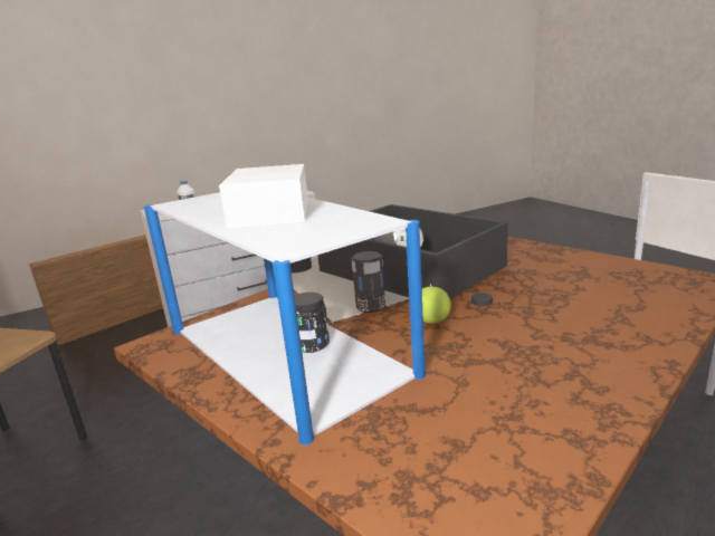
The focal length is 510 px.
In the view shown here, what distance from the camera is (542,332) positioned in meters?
0.96

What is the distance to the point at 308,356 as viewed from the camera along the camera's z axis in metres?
0.95

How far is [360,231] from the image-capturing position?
74.0 centimetres

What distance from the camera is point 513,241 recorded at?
1.49m

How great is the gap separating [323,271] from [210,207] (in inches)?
18.13

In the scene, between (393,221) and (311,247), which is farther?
(393,221)

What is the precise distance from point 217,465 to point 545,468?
59.50 inches

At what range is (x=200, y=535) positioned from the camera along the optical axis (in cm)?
158.5

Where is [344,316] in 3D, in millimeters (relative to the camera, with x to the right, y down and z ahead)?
(-27, 105, 1105)

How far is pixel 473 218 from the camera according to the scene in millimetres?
1320

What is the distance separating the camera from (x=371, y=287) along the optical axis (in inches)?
42.80

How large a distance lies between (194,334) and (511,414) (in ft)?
2.17

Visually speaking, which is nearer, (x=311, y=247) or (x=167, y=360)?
(x=311, y=247)

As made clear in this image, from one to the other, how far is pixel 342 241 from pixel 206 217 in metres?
0.31

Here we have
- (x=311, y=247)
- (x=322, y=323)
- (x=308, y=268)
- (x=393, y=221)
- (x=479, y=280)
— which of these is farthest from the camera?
(x=308, y=268)

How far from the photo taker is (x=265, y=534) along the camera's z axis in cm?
156.0

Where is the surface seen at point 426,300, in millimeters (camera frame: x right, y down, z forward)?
(137, 66, 1003)
